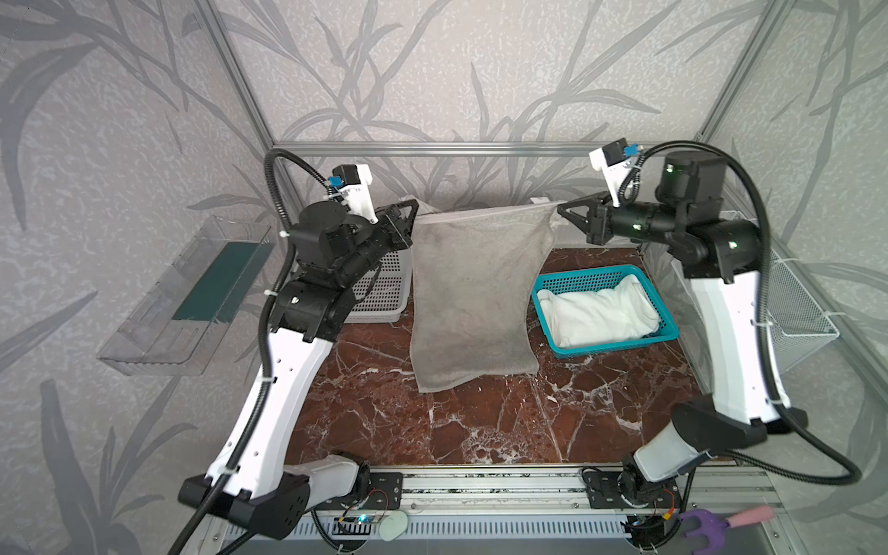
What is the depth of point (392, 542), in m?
0.69
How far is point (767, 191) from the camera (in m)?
0.78
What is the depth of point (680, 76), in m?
0.85
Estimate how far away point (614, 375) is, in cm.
93.9
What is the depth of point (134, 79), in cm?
58.9
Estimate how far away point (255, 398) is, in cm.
39.4
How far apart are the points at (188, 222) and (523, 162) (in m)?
0.85
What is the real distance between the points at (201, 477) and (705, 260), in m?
0.63
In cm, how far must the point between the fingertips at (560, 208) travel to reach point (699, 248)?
24.3
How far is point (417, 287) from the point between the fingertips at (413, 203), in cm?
24.9
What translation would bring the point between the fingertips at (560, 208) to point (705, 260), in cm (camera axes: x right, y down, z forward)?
12.4, 10.2, -19.1
